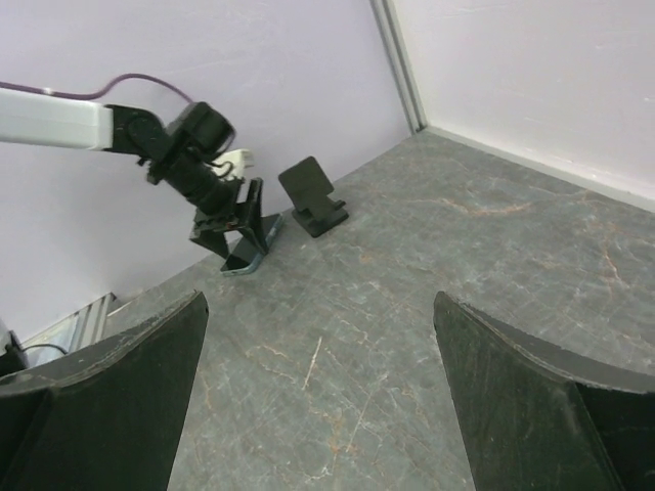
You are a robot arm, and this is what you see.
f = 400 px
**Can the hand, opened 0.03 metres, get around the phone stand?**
No.

